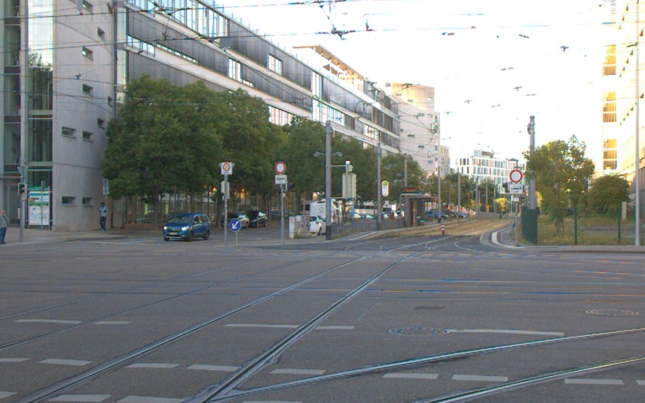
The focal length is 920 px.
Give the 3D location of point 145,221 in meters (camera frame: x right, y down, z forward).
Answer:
(-14.34, 1.57, 74.38)

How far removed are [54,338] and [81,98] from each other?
172 feet

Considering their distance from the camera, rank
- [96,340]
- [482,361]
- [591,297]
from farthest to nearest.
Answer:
[591,297], [96,340], [482,361]

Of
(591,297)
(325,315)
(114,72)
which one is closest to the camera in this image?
(325,315)

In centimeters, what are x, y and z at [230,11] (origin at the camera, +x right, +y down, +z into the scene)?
(-215, -424, 2146)

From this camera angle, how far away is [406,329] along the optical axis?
40.9ft

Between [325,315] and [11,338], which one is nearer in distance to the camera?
[11,338]

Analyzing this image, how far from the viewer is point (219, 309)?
50.1ft

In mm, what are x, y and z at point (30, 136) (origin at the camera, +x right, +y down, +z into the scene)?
(-18844, -3988, 59606)

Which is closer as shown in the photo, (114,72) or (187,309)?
(187,309)

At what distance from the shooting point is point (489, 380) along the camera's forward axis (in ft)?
29.0

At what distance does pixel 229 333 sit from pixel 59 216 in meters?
49.5

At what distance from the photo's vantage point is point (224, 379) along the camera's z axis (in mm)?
8881

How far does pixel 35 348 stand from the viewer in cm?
1101

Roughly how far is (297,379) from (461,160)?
61084 mm

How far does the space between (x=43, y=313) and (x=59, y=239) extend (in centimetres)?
4122

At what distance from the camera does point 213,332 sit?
12.3 m

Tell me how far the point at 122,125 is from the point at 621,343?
193 feet

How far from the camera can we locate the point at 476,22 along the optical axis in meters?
20.2

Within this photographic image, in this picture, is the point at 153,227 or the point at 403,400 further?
the point at 153,227

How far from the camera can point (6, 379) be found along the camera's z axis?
8.71 metres

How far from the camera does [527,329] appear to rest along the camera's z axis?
1245 centimetres

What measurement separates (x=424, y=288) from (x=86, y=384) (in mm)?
12149
